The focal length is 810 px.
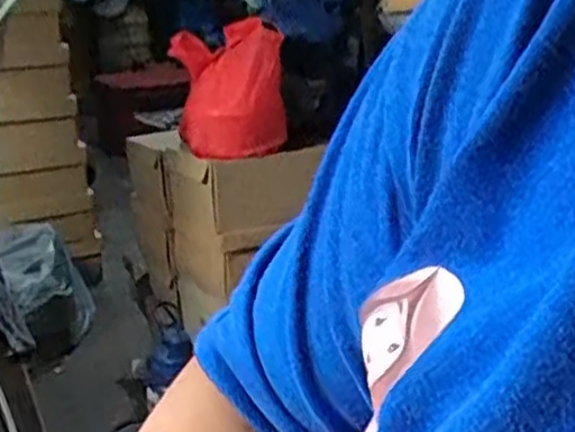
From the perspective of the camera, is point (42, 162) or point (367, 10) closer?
point (367, 10)

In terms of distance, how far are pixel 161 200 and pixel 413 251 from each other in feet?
3.553

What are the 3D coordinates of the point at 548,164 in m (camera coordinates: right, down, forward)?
(0.062, -0.012, 0.193)

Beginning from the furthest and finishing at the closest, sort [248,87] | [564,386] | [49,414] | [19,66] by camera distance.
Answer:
[19,66] → [49,414] → [248,87] → [564,386]

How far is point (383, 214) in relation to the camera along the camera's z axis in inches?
9.49

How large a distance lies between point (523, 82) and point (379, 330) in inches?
2.88

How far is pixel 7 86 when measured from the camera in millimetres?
1657

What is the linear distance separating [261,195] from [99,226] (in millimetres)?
1036

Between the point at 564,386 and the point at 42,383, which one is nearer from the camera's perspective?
the point at 564,386

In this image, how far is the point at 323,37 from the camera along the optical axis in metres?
1.211

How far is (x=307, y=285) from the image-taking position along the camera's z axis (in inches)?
11.04

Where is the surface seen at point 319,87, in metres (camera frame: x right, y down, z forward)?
(0.047, -0.190, 1.197)

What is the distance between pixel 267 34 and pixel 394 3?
178 millimetres

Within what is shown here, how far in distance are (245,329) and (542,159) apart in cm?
16.2

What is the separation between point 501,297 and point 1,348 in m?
0.992

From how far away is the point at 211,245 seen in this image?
4.302 feet

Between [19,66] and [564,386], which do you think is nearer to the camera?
[564,386]

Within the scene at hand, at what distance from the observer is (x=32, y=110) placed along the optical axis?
6.112 ft

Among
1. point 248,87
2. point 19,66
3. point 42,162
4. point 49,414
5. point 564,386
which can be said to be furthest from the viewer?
point 42,162

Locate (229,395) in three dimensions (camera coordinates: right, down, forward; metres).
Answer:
(-0.023, 0.071, 0.320)

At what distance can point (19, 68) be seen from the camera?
1727 millimetres

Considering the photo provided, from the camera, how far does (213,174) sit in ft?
3.628

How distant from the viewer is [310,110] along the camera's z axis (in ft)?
3.906
